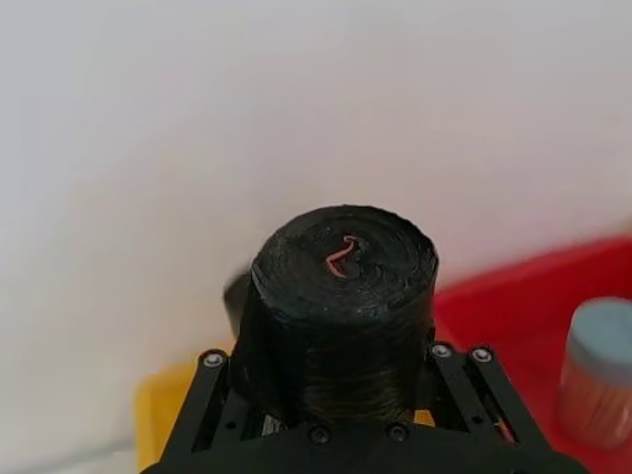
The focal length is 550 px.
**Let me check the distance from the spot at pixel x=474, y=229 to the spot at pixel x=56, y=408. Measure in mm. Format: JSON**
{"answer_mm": 321}

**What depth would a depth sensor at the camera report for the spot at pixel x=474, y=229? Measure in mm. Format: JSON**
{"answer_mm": 411}

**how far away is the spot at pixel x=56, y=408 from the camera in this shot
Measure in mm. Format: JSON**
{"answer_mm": 365}

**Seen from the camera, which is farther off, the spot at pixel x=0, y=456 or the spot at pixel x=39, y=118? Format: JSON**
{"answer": "spot at pixel x=0, y=456"}

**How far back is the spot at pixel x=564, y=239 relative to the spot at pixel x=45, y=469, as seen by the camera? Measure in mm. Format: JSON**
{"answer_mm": 96}

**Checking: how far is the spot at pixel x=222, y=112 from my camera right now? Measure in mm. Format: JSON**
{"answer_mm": 309}

